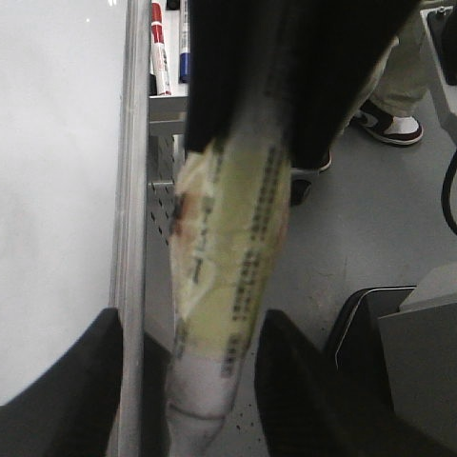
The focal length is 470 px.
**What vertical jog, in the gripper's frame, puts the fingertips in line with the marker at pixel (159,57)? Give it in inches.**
1.9 inches up.

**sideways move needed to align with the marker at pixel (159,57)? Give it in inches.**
1.1 inches left.

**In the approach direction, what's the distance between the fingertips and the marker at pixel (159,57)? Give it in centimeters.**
About 43.6 centimeters.

